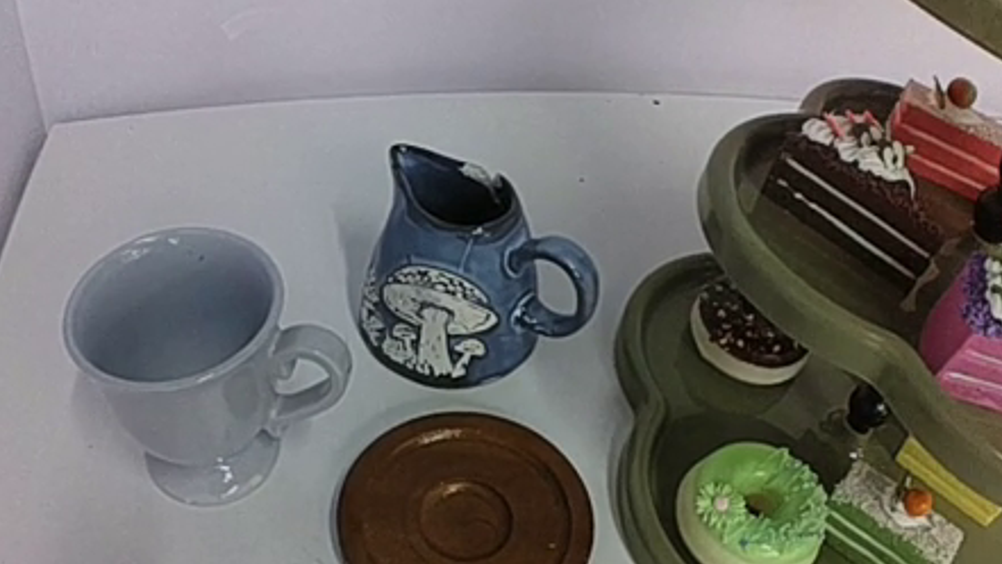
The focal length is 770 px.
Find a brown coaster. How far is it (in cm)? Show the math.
Pixel: (462, 508)
Edge pixels: (339, 528), (591, 528)
Size in pixels = 591 - 339 = 252 px
Physical size ≈ 10.7 cm
Distance from the camera = focal length · physical size / size in pixels = 770 · 10.7 / 252 = 32.7 cm
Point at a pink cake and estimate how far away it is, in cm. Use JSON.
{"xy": [998, 342], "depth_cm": 21.6}
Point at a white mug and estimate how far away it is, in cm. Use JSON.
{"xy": [173, 330], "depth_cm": 31.0}
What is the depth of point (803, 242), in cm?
27.3
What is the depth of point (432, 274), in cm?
34.6
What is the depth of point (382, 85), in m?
0.580
